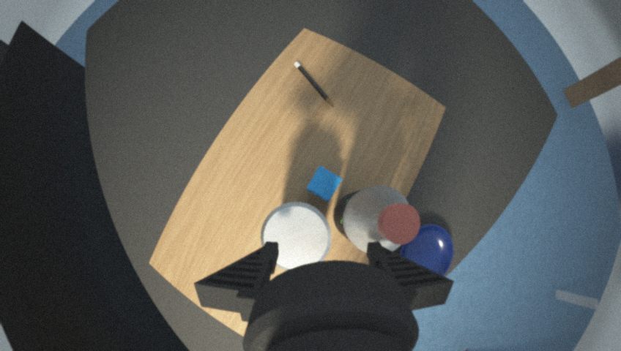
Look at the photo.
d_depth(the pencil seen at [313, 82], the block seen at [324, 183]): 0.049 meters
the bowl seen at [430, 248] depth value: 0.308 meters
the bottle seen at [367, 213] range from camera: 0.179 meters
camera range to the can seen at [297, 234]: 0.196 meters
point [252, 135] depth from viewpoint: 0.335 meters
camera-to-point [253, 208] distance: 0.320 meters
